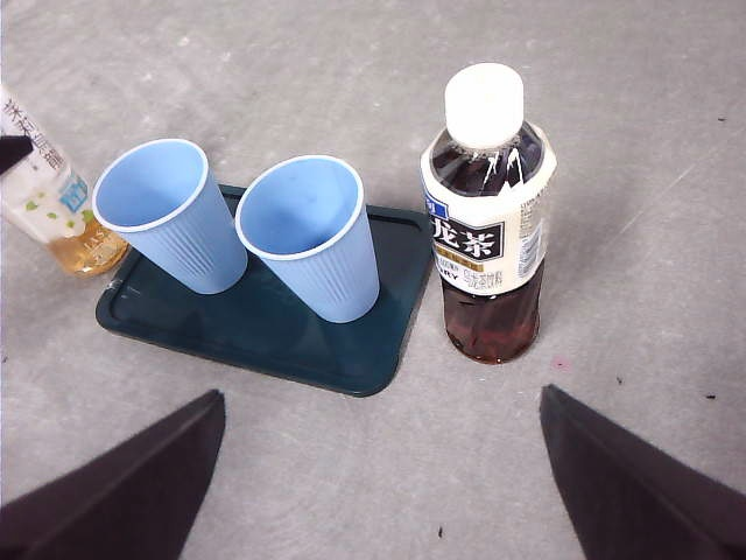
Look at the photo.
### Pulling the cup to centre it in the picture: is the leading edge its right or left side?
Right

### For someone opposite the camera, to bring the white cap at column 485, row 92 closer to the cup, should I say move it to your right or left?
Right

### Hit the dark tea bottle at column 487, row 168 sideways toward the farthest side edge of the frame. Which way is that, left or right?
Left

### Would a camera move just long enough to touch the white cap at column 485, row 92 be too short to touch the cup?
Yes

